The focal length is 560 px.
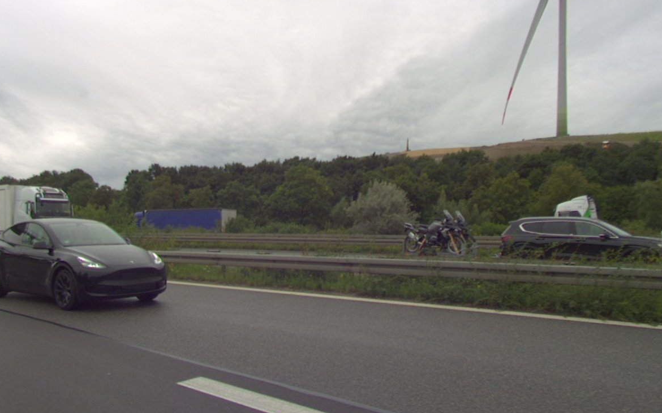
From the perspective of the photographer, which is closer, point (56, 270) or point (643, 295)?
point (643, 295)

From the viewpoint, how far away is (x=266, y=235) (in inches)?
1296

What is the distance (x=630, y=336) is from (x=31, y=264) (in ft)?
33.4

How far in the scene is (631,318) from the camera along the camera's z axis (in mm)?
8617

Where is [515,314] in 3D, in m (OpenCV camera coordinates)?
(2.90, 1.68, 9.30)

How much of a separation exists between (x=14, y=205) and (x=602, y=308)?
33.8m

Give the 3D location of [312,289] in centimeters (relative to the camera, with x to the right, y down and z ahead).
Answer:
(-44, 177, 1234)

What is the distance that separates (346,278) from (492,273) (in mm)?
3591

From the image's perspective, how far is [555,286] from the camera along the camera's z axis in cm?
969

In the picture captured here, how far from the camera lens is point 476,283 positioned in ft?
35.0

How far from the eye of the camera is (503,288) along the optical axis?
10.2 metres

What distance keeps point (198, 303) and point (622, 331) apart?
22.4 feet

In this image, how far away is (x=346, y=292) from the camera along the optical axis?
38.5ft

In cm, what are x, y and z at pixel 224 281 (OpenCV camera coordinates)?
(-267, 184, 1393)

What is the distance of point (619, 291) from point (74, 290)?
1025 centimetres

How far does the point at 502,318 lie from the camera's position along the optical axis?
30.7 feet

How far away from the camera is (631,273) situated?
30.1 ft

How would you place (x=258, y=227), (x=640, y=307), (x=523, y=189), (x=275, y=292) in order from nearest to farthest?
(x=640, y=307) → (x=275, y=292) → (x=258, y=227) → (x=523, y=189)

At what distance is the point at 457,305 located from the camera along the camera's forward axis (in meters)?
10.2

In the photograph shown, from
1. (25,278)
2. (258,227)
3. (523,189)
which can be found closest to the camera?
(25,278)

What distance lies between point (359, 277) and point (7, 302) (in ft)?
23.3

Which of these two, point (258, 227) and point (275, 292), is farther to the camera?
point (258, 227)

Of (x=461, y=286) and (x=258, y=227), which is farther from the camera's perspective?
(x=258, y=227)
